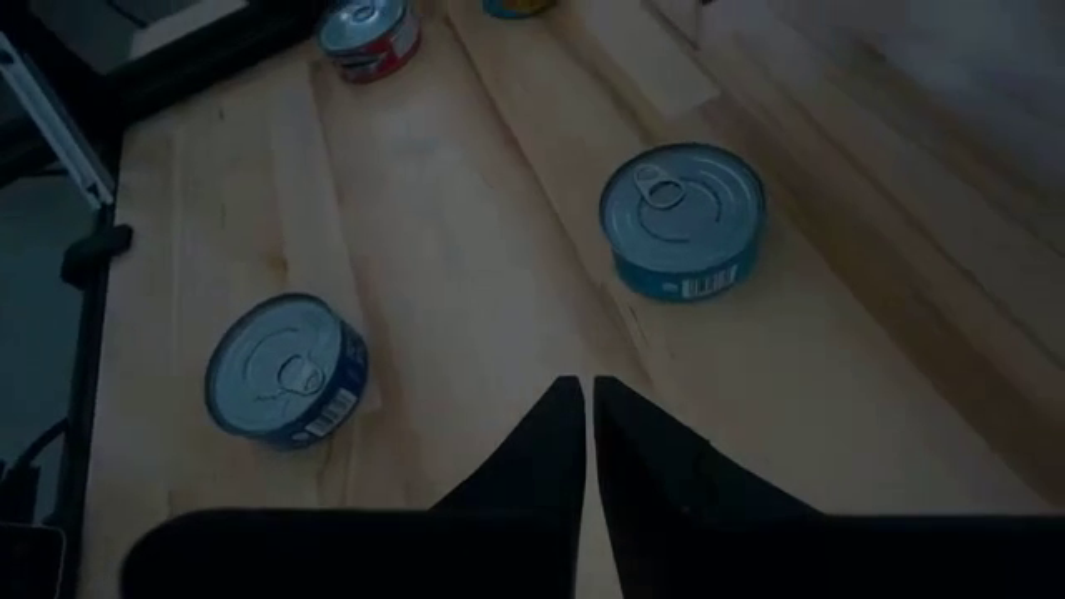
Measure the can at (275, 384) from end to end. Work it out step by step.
Physical size ≈ 8.2 cm
Opposite edges: (229, 431), (341, 319)
Size in pixels = √((341 - 229)² + (431 - 319)²) = 158 px
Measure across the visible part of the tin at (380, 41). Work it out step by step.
Physical size ≈ 8.5 cm
Opposite edges: (318, 41), (420, 41)
Size in pixels = 420 - 318 = 102 px
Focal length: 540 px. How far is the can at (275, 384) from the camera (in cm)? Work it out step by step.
Depth = focal length · physical size / size in pixels = 540 · 8.2 / 158 = 28.0 cm
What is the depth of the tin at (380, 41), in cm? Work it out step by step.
Depth = focal length · physical size / size in pixels = 540 · 8.5 / 102 = 45.0 cm
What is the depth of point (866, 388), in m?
0.247
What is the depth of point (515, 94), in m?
0.408
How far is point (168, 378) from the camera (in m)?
0.354
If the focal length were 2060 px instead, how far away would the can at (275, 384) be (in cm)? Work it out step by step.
Depth = focal length · physical size / size in pixels = 2060 · 8.2 / 158 = 106.9 cm
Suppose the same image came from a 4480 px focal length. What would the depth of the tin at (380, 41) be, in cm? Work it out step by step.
Depth = focal length · physical size / size in pixels = 4480 · 8.5 / 102 = 373.3 cm
